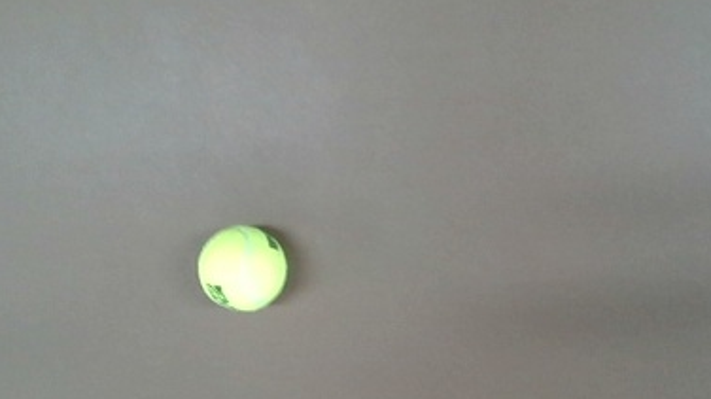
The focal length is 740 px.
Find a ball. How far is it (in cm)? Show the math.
Pixel: (242, 260)
Edges: (199, 268), (286, 268)
Apparent span = 286 - 199 = 87 px
Physical span ≈ 6.7 cm
Depth = focal length * physical span / apparent span = 740 * 6.7 / 87 = 57.0 cm
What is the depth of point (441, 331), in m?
0.62
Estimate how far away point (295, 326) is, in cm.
62.3
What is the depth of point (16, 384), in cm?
64.1
